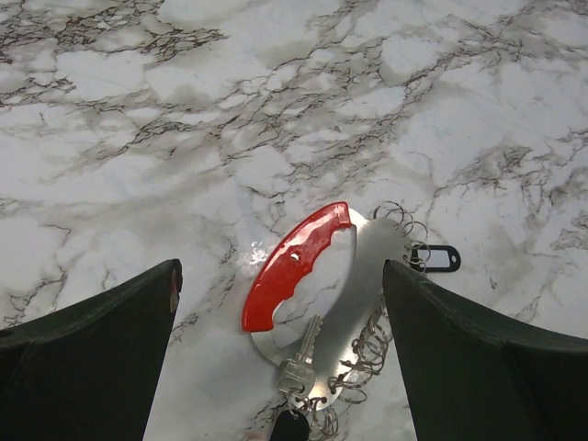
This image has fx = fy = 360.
### What is the projected distance from the fingertips to the red grip along the approach direction? Tell me briefly.
Still 64 mm.

### Give the horizontal offset in the image from the fingertips to the red grip. Tell me briefly.
4 mm right.

